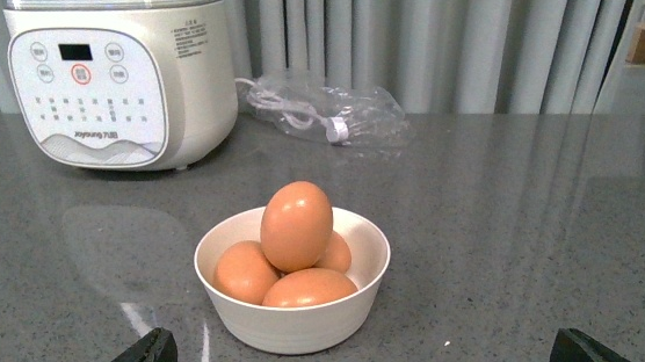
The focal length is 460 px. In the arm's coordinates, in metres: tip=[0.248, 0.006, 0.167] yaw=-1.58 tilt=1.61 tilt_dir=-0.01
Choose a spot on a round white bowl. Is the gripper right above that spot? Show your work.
Round white bowl: pixel (292, 320)
Where the gripper would land: below the image
Offset right in the image ≈ -0.024 m
Offset up in the image ≈ 0.111 m
Image right, in the arm's axes = (cos(yaw), sin(yaw)) = (cos(-1.58), sin(-1.58)) = (-0.009, -1.000)
Image up, in the arm's axes = (-sin(yaw), cos(yaw)) = (1.000, -0.009)
Move = offset right · image right + offset up · image up = -0.024 · (-0.009, -1.000) + 0.111 · (1.000, -0.009) = (0.111, 0.023) m
Goal = tip + move = (0.248, 0.006) + (0.111, 0.023) = (0.359, 0.029) m
Distance to move = √(0.111² + 0.023²) = 0.113 m
Lined up (within 0.02 m)? 0.113 ≥ 0.02, so no
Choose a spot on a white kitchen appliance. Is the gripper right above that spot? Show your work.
White kitchen appliance: pixel (121, 71)
Where the gripper would land: below the image
Offset right in the image ≈ -0.184 m
Offset up in the image ≈ 0.350 m
Image right, in the arm's axes = (cos(yaw), sin(yaw)) = (cos(-1.58), sin(-1.58)) = (-0.009, -1.000)
Image up, in the arm's axes = (-sin(yaw), cos(yaw)) = (1.000, -0.009)
Move = offset right · image right + offset up · image up = -0.184 · (-0.009, -1.000) + 0.350 · (1.000, -0.009) = (0.352, 0.181) m
Goal = tip + move = (0.248, 0.006) + (0.352, 0.181) = (0.600, 0.187) m
Distance to move = √(0.352² + 0.181²) = 0.396 m
Lined up (within 0.02 m)? 0.396 ≥ 0.02, so no
